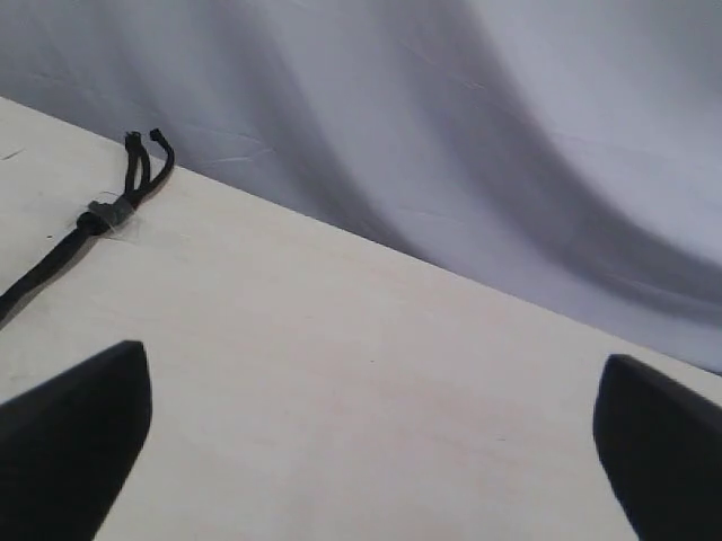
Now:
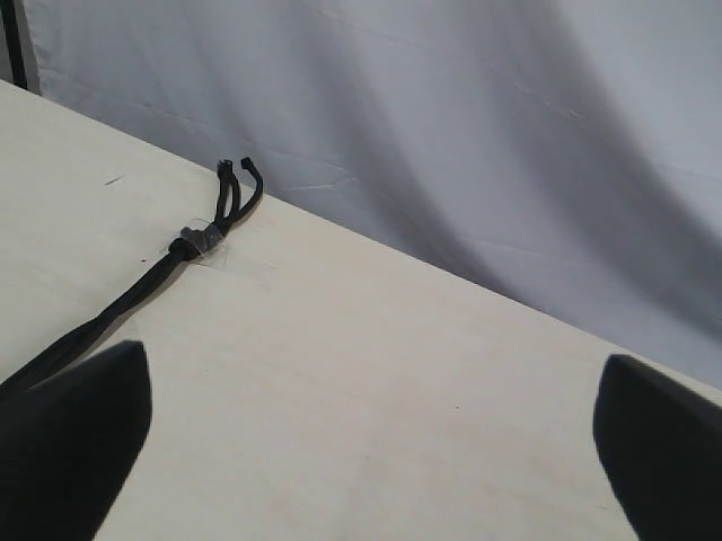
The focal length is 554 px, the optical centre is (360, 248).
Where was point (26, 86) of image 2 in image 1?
out of view
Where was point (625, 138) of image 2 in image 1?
[521, 107]
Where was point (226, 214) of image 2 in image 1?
[136, 187]
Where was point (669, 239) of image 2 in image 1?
[561, 201]
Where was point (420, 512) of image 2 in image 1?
[337, 456]
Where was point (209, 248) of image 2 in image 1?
[119, 222]
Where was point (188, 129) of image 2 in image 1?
[91, 100]
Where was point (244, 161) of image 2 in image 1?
[153, 133]
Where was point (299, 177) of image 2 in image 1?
[213, 149]
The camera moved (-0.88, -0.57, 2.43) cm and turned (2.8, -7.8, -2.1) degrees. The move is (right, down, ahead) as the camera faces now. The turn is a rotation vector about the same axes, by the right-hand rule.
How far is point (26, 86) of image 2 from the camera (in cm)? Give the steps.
Same point in image 1: out of view, so can't triangulate
Estimated depth: about 111.9 cm
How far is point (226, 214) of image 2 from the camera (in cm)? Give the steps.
Same point in image 1: (136, 187)
Lens distortion: small
Corrected for the turn = (136, 187) rotated by (-2.8, 7.8, 2.1) degrees = (222, 210)
Shift in x = 222 - 226 = -4 px, too small to triangulate
Estimated depth: about 58.3 cm
